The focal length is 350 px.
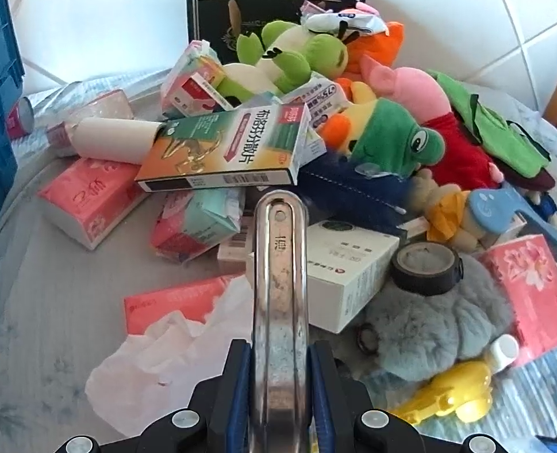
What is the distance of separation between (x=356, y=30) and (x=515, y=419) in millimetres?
465

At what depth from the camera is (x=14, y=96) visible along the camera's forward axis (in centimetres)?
31.7

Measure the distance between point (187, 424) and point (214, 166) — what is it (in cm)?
22.5

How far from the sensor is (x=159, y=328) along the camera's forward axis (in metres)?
0.217

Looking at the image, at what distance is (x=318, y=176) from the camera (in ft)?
1.079

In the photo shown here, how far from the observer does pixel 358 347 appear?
0.285 metres

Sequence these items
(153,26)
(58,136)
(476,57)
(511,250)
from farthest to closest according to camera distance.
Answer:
1. (476,57)
2. (153,26)
3. (58,136)
4. (511,250)

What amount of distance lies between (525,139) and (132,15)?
2.320 feet

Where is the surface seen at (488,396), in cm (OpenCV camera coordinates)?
(17.5, 13.7, 23.3)

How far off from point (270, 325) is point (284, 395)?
0.026 metres

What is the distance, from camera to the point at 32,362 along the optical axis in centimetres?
25.0

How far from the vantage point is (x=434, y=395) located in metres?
0.226

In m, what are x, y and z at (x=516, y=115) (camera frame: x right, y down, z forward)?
(0.532, -0.264, 0.644)

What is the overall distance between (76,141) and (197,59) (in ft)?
0.522

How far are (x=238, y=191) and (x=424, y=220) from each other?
0.650 ft

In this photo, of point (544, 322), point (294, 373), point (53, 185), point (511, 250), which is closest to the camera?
point (294, 373)

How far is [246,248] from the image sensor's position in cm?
31.1

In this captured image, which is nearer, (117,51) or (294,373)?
(294,373)

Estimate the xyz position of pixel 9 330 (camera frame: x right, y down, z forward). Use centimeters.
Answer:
(-26.8, 9.5, 26.6)

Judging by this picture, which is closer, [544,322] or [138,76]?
[544,322]

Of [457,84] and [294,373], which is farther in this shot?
[457,84]

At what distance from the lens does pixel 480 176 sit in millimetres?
346

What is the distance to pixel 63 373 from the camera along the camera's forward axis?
0.817 ft
